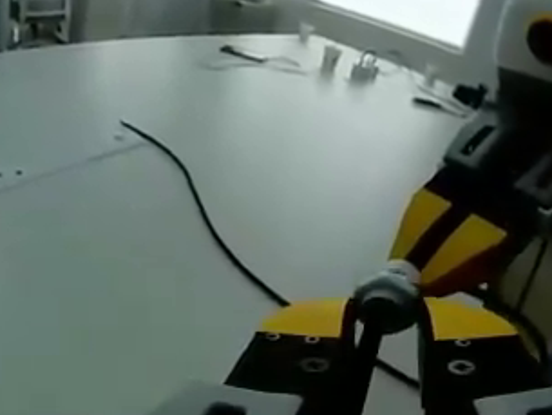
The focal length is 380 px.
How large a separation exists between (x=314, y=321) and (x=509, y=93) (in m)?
0.17

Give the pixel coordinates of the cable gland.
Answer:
(382, 296)

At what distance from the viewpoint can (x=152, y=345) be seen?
13.13 inches

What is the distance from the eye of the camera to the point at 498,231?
0.14 metres

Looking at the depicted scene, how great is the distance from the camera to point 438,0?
1967 mm

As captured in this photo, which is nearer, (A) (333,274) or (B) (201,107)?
(A) (333,274)

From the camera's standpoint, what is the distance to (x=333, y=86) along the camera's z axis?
1206 millimetres

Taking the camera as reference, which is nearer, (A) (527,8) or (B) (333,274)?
(A) (527,8)

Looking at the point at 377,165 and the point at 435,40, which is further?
the point at 435,40

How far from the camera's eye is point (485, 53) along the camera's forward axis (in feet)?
6.21

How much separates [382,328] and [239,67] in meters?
1.13

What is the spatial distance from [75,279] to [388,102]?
110.8 centimetres

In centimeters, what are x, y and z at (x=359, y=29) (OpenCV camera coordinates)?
(52.2, -117.6, 230.7)

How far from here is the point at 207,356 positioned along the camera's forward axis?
338 millimetres

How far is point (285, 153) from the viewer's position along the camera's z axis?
0.72 m

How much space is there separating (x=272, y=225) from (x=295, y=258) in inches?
2.67

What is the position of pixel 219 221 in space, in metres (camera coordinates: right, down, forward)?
(-0.075, 0.021, 0.511)

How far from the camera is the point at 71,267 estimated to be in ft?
1.25
